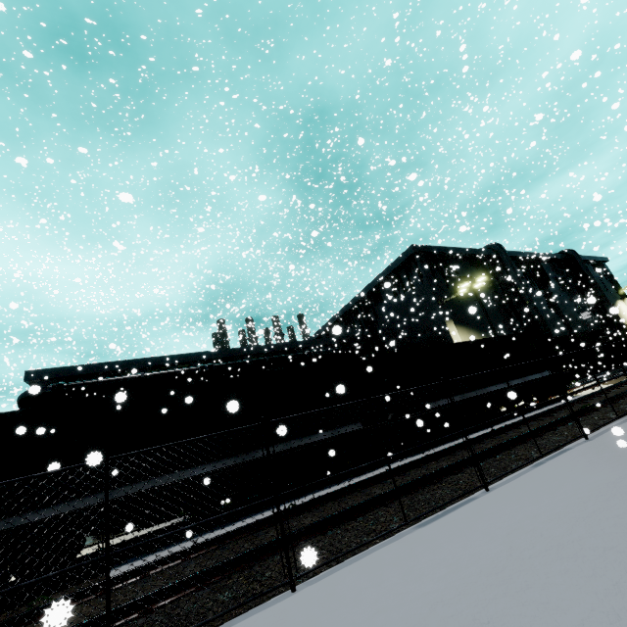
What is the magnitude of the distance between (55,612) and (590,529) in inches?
211

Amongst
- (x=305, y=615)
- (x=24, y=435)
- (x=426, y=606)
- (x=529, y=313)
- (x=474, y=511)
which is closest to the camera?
(x=426, y=606)

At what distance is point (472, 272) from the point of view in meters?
33.5

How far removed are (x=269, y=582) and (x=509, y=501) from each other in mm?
4042

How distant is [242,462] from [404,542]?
5.77 metres

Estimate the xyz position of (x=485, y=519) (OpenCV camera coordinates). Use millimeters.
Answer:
(2616, 3137, 4770)

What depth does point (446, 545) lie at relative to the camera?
14.0 feet

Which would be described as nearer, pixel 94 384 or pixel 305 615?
pixel 305 615

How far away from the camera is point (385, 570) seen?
4027 millimetres

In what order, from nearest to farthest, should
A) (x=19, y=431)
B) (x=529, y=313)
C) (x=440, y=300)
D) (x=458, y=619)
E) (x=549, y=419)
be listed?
1. (x=458, y=619)
2. (x=19, y=431)
3. (x=549, y=419)
4. (x=440, y=300)
5. (x=529, y=313)

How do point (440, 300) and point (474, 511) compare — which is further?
point (440, 300)

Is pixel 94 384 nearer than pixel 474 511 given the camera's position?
No

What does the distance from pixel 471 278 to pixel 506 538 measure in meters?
33.0

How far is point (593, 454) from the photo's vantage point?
6.62 metres

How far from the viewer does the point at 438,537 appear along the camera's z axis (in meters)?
4.60

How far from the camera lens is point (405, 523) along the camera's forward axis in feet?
16.8

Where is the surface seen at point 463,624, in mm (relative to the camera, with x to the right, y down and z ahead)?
(1324, 2738, 2760)

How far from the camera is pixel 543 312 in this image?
36031mm

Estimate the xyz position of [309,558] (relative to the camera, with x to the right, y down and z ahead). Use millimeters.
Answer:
(-40, 2205, 2816)

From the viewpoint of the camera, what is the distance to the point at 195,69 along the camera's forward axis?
6.85m

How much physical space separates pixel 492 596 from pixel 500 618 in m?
0.29

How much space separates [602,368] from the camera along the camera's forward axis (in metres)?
36.0

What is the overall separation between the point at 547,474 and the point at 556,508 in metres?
1.97
